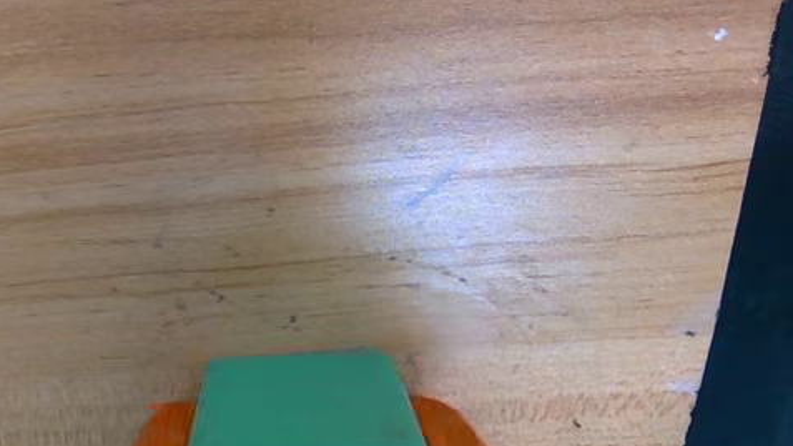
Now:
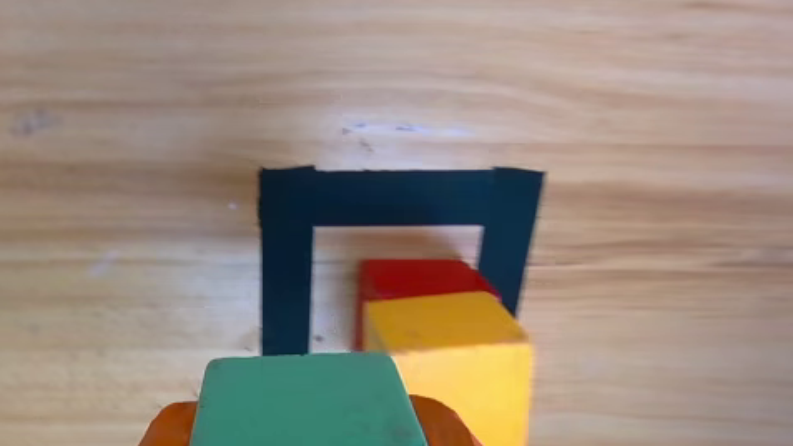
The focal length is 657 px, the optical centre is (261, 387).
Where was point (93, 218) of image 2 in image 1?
[427, 90]
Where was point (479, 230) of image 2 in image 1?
out of view
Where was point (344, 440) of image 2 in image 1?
moved
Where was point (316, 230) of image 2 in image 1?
out of view
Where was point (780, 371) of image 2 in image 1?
out of view
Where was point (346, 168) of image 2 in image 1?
out of view
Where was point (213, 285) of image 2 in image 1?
[646, 211]
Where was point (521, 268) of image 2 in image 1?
out of view
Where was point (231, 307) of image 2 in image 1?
[673, 252]
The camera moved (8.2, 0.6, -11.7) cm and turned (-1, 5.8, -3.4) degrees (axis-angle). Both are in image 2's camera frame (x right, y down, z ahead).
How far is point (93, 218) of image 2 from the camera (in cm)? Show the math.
Same point in image 1: (427, 90)
Lens distortion: small
Corrected for the turn = (427, 90) rotated by (1, -5.8, 3.4) degrees = (376, 91)
Parallax in x = 376 - 93 = 283 px
Pixels from centre = 376 - 261 = 115 px
Depth = (focal length * move right - pixels from centre * move ahead) / parallax = (657 * 8.2 - 115 * (-11.7)) / 283 = (5387.4 - (-1345.5)) / 283 = 6732.9 / 283 = 23.8 cm
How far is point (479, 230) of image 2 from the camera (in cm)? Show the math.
Same point in image 1: out of view, so can't triangulate
Depth ≈ 24.3 cm
